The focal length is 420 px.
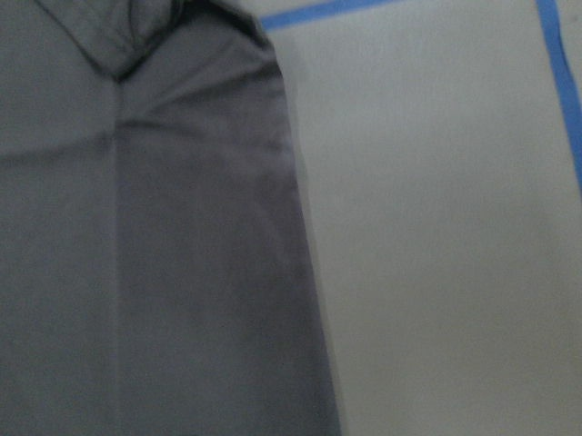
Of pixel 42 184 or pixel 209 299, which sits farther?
pixel 42 184

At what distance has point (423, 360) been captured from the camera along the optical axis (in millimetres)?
220

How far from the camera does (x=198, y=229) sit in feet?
0.785

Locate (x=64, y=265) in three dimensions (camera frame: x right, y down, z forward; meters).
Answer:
(-0.137, 0.029, 0.252)

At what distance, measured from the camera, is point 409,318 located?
22.3cm

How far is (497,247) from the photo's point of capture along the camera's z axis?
219 mm

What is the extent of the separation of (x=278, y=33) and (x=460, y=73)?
0.347 ft

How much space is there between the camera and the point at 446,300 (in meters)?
0.221

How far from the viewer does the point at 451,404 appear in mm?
216

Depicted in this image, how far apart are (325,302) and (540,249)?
0.115 m

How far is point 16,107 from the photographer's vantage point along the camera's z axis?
267 millimetres

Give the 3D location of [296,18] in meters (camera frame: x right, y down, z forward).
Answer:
(0.002, -0.116, 0.247)

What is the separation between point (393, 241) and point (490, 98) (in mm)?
93

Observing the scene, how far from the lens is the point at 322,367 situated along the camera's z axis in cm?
22.7

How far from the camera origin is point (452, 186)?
0.225m

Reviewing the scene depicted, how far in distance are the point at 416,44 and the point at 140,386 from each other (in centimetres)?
24.8

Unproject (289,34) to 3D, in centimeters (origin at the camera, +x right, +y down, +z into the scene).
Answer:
(-0.1, -10.7, 24.6)

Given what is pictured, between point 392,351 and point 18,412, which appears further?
point 18,412

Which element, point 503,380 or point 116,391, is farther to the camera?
point 116,391

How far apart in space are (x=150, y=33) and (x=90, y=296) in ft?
0.531

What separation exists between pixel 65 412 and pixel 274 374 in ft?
0.413
